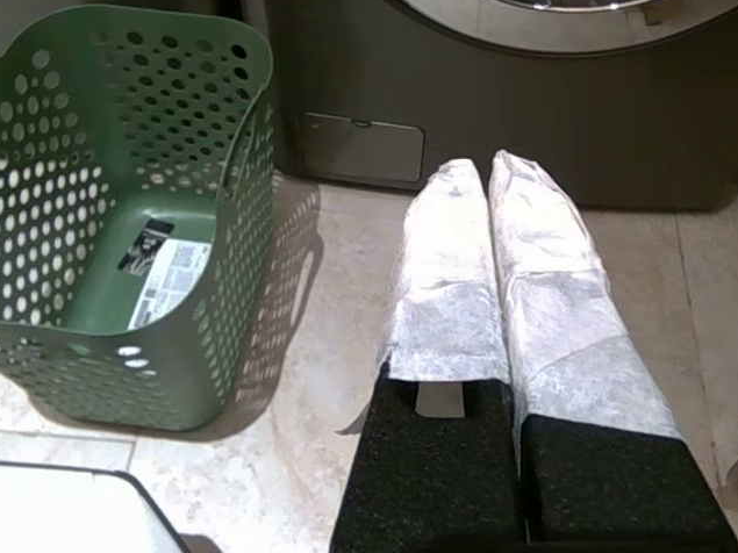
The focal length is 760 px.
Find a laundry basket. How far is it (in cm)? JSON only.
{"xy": [77, 248], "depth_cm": 91.4}
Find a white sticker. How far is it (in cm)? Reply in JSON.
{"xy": [180, 259], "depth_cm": 97.7}
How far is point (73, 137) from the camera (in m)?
0.89
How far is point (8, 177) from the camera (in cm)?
77.3
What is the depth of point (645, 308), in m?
0.99
